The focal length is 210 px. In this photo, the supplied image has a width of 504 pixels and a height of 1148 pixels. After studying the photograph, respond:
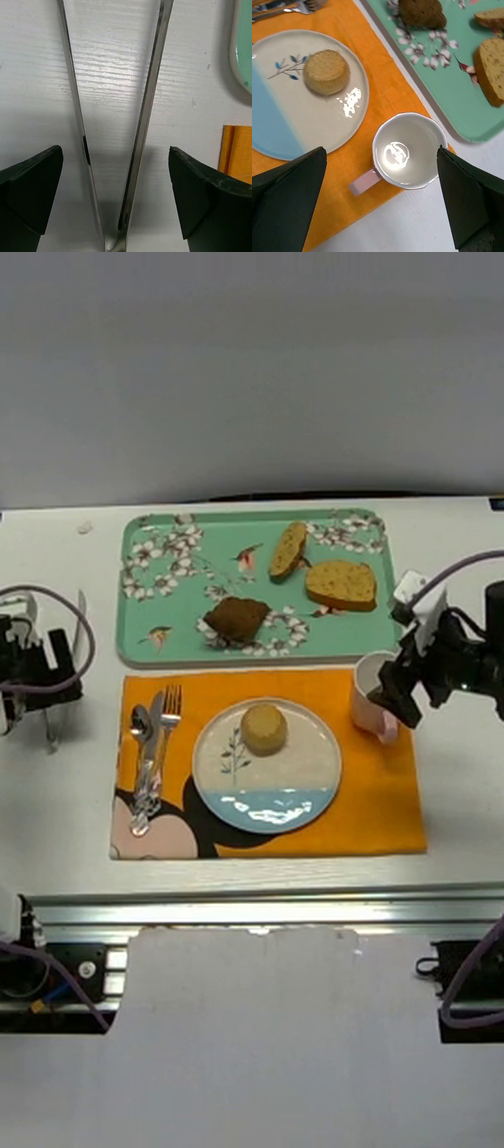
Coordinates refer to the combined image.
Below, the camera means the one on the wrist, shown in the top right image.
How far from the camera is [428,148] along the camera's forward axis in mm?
258

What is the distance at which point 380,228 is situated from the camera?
0.991 feet

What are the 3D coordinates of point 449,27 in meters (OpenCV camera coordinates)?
(0.133, -0.183, 0.375)

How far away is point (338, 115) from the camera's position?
323mm

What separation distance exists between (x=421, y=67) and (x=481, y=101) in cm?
12.0

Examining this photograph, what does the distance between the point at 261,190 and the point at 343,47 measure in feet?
1.01

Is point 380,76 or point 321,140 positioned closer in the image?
point 321,140

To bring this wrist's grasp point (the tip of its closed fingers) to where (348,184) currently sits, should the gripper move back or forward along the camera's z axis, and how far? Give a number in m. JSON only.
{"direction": "forward", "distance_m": 0.158}

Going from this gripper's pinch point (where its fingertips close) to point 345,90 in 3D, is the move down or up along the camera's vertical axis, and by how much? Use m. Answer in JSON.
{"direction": "up", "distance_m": 0.075}

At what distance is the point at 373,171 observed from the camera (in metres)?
0.22

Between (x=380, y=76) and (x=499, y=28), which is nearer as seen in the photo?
(x=380, y=76)

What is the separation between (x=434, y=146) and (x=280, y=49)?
284mm

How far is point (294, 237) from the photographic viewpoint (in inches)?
3.91

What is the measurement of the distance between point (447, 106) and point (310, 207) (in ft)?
0.95

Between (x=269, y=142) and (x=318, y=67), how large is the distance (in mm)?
131

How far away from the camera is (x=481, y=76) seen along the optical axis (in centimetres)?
34.9

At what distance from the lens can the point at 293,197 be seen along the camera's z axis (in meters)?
0.10

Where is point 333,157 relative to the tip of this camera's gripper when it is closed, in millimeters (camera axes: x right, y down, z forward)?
(-69, 29, 165)

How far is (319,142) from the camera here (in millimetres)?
314

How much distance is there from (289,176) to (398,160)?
0.765 ft

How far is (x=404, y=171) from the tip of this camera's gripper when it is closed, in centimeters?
16.6

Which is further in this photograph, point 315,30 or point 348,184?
point 315,30

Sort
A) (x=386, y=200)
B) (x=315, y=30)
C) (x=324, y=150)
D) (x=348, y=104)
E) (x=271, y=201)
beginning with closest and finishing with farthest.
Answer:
(x=271, y=201) → (x=324, y=150) → (x=386, y=200) → (x=348, y=104) → (x=315, y=30)

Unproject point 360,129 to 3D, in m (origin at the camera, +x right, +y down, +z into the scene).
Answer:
(-0.027, 0.005, 0.324)

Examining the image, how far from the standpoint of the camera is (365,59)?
0.34m

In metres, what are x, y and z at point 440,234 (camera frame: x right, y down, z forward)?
(0.095, 0.167, 0.305)

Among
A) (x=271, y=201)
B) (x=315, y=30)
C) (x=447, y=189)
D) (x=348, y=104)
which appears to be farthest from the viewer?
(x=315, y=30)
